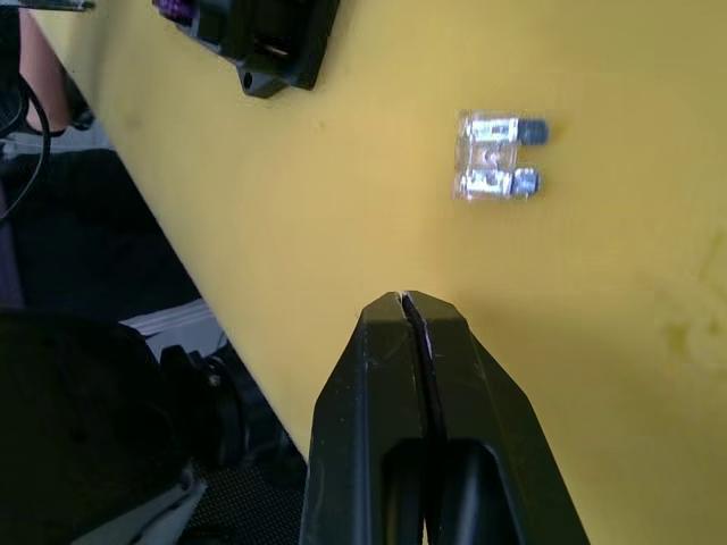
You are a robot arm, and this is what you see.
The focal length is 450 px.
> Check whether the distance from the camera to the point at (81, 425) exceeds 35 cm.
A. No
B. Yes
A
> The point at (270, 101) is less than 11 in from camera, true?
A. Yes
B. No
A
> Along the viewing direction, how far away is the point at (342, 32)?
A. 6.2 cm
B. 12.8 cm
B
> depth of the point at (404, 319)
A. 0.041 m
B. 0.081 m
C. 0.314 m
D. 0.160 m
B
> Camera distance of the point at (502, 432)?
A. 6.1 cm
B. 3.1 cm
A
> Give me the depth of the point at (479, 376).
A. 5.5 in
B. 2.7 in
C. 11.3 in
B
